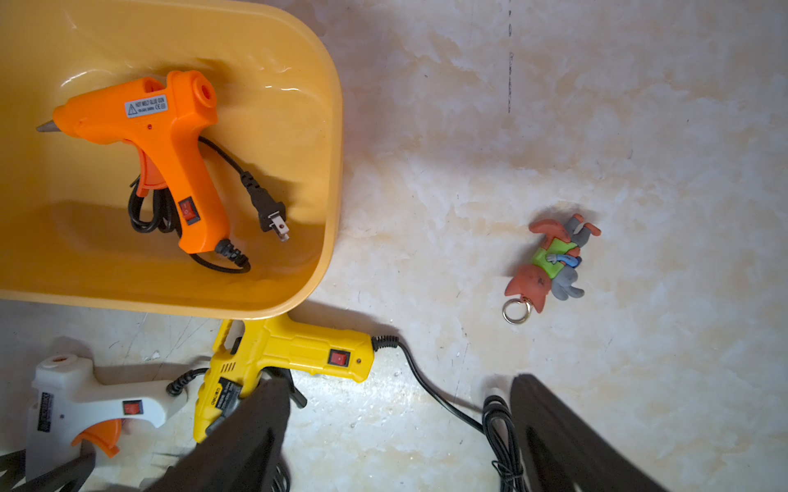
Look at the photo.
Would lining up on the small toy at pixel column 540, row 277 mean heading right?
1. No
2. Yes
2
gripper pushed 0.2 m where it points... still short of the yellow glue gun at pixel column 283, row 344?
1. Yes
2. No
2
How far ahead, along the approach direction, is the small toy at pixel column 540, row 277 from the gripper fingers?
1. 0.112 m
2. 0.062 m
3. 0.202 m
1
The orange gun at pixel column 140, row 113: lateral and vertical shift needed to align the TCP?
1. 0.163 m to the left / 0.078 m up
2. 0.163 m to the right / 0.078 m down
3. 0.163 m to the left / 0.078 m down
4. 0.163 m to the right / 0.078 m up
1
L/R offset to the yellow glue gun at pixel column 283, row 344 from the tips?
1. 0.084 m to the left
2. 0.084 m to the right
1
How far does the TCP still need to travel forward to reach the level of the orange gun at pixel column 140, row 113?
1. 0.088 m
2. 0.126 m
2
